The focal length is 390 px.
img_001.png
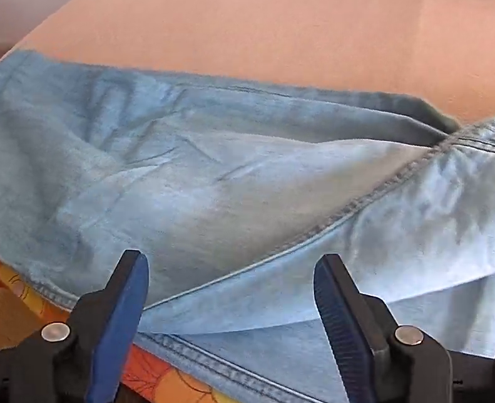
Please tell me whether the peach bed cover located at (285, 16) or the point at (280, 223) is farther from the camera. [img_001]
peach bed cover located at (285, 16)

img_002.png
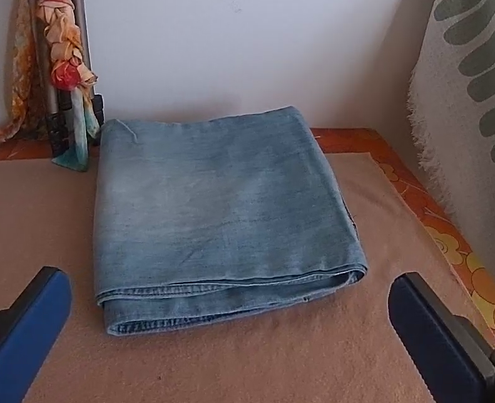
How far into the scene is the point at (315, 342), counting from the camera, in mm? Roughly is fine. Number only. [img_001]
185

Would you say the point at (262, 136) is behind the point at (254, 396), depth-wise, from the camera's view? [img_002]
yes

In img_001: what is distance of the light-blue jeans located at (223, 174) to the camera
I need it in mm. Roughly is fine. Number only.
244

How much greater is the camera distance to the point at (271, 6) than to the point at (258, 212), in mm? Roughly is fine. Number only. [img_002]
100

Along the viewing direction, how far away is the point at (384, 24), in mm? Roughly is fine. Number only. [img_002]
519

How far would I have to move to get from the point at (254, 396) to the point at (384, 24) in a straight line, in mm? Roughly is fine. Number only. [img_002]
525

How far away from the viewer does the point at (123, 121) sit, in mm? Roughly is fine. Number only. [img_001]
298

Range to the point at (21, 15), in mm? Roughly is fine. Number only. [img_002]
373

